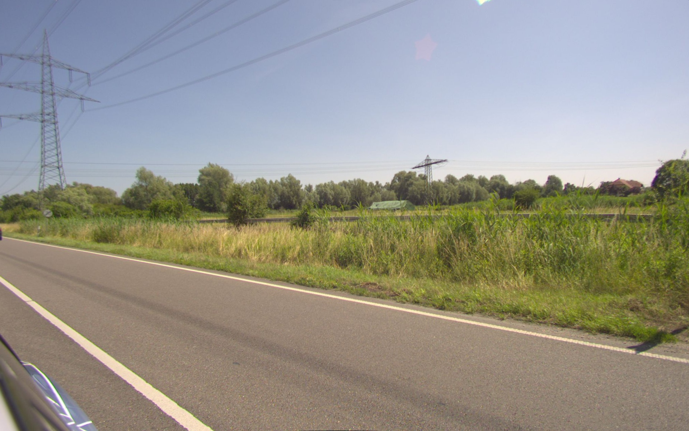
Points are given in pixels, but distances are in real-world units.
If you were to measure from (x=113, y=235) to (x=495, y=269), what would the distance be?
22018 millimetres

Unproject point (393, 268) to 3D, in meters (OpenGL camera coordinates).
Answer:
(1.34, -1.32, -8.91)

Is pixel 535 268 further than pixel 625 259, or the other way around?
pixel 535 268

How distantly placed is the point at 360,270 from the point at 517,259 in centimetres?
386

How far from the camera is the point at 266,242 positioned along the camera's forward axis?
43.3 ft

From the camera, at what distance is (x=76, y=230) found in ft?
96.9

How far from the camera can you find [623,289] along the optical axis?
237 inches

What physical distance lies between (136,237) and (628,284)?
21.7m

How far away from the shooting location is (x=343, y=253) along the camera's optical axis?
418 inches

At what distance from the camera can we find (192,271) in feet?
33.2

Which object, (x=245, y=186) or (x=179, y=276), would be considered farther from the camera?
(x=245, y=186)

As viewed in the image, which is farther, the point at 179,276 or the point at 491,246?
the point at 179,276

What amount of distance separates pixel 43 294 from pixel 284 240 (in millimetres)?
6608

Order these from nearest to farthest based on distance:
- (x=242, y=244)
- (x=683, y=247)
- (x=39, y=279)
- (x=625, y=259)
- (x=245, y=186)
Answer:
1. (x=625, y=259)
2. (x=683, y=247)
3. (x=39, y=279)
4. (x=242, y=244)
5. (x=245, y=186)

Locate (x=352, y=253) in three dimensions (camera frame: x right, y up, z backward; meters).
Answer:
(0.40, -1.10, -10.26)

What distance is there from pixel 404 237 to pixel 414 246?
44 centimetres

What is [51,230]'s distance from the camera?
3152cm

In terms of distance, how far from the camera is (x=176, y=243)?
16.5m

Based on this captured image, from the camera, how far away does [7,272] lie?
10.6 meters

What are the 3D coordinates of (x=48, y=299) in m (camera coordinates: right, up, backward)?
(-5.52, -1.57, -6.81)

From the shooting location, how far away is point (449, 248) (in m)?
8.98

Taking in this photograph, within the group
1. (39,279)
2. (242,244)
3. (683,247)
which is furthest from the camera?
(242,244)

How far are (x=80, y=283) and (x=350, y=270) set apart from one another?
6.63 metres
